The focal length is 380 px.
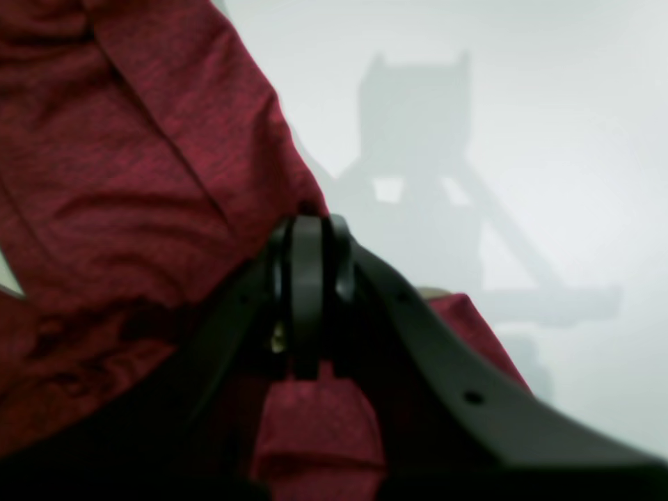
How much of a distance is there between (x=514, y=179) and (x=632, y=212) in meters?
0.047

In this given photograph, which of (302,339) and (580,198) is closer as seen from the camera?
(302,339)

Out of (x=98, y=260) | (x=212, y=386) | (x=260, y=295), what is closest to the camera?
(x=212, y=386)

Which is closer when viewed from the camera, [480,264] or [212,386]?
[212,386]

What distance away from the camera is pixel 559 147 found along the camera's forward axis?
0.140 meters

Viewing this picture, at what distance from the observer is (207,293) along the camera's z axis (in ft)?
0.393

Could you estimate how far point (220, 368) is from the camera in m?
0.064

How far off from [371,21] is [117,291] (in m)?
0.122

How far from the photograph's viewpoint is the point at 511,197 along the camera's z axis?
14.0cm

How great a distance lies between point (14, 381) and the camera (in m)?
0.118

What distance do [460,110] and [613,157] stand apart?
0.059 metres

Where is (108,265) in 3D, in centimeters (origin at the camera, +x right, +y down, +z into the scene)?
(-7.1, 0.5, 11.7)

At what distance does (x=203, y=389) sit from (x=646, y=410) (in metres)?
0.175

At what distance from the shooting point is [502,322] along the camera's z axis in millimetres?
145

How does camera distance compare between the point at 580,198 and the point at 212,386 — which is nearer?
the point at 212,386

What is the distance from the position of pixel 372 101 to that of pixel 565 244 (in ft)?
0.288

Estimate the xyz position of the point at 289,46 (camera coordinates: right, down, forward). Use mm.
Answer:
(-15, -69, 128)

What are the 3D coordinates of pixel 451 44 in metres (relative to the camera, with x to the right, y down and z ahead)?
(0.040, -0.070, 0.132)

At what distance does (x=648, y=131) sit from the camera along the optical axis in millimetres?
141

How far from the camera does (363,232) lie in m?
0.137

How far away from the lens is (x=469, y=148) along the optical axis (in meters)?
0.136

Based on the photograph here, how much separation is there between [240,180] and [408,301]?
65 mm

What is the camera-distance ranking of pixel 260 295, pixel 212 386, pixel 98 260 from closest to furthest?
pixel 212 386 → pixel 260 295 → pixel 98 260
